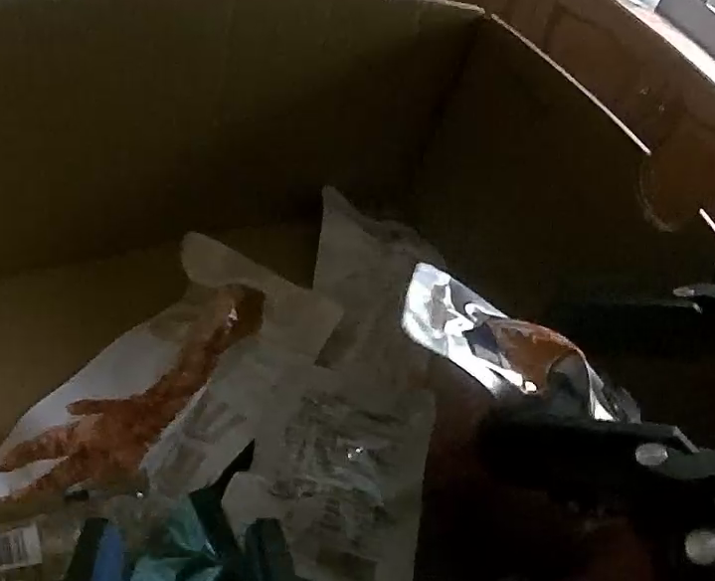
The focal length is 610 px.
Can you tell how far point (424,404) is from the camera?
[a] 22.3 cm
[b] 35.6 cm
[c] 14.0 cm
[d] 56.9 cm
a

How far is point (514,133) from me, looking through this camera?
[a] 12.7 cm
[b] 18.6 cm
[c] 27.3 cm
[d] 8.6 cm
c

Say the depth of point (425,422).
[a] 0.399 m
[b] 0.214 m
b

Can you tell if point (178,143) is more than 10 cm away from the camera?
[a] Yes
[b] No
a

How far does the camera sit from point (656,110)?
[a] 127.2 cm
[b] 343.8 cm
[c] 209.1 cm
a

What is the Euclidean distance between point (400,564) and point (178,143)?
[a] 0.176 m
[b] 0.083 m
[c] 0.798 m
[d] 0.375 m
a

